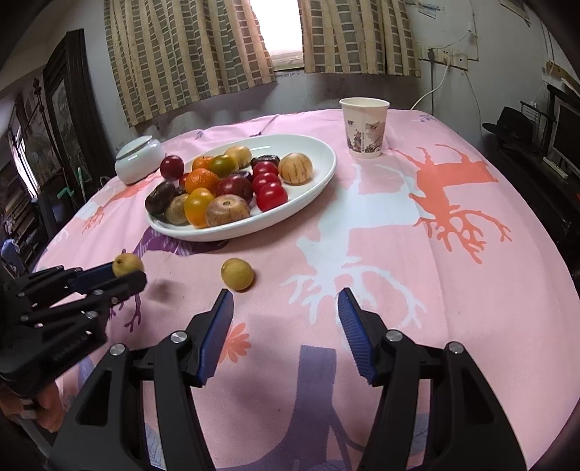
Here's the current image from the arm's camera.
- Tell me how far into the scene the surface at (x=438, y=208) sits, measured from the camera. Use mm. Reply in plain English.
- Around 188 mm.
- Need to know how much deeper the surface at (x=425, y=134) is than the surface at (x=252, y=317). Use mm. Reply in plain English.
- 172 mm behind.
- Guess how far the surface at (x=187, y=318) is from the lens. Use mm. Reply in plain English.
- Approximately 161 mm.
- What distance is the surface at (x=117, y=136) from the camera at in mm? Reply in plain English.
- About 1116 mm from the camera.
